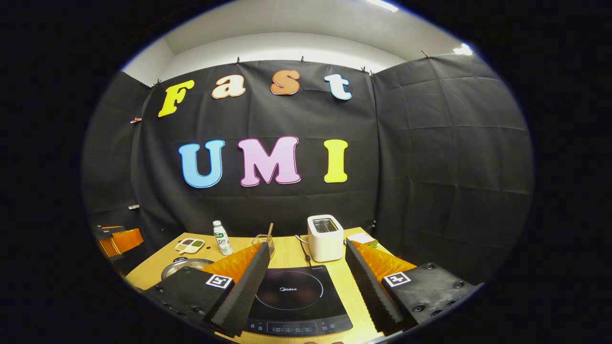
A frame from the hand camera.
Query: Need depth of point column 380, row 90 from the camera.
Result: 97.5 cm.
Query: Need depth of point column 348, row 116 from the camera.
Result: 99.2 cm.
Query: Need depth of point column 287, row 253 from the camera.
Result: 62.2 cm.
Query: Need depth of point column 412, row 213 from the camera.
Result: 75.7 cm.
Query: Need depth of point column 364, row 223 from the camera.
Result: 104.3 cm.
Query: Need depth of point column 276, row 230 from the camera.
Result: 91.5 cm.
